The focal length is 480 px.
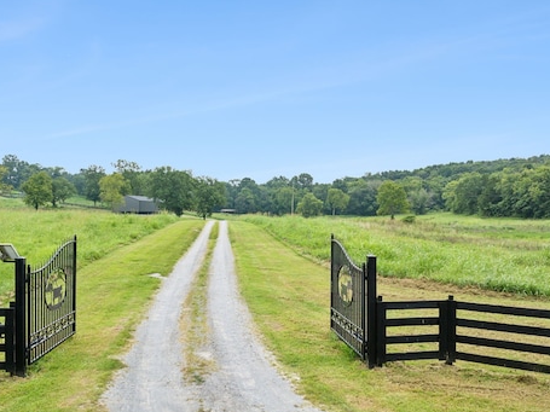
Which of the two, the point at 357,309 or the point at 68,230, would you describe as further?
the point at 68,230

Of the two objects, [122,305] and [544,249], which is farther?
[544,249]

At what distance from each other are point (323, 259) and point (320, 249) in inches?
102

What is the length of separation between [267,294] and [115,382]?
28.7ft

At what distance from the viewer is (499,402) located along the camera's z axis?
24.3 ft

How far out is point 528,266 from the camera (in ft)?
75.6

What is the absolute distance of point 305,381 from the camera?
8.24m

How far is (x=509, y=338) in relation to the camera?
11773mm

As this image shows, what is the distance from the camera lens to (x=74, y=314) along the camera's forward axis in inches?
431

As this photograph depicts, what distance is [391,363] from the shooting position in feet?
31.0

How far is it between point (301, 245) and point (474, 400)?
25.2 metres

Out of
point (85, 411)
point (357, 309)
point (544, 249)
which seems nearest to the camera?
point (85, 411)

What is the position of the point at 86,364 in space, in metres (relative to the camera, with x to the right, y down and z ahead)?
(-3.58, 3.01, 8.90)

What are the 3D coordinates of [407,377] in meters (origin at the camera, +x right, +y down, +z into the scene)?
(2.32, 3.02, 8.56)

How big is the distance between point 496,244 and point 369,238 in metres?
11.4

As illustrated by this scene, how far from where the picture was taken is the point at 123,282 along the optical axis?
58.5 ft

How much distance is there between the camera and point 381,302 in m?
9.23

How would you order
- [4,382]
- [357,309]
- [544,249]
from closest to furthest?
[4,382]
[357,309]
[544,249]

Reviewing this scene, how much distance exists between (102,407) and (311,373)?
3642 mm

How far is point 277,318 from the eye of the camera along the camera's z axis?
13054mm

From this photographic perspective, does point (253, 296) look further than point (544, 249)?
No

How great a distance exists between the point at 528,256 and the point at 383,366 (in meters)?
20.8

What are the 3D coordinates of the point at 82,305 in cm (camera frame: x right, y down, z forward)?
(-583, 302, 1424)
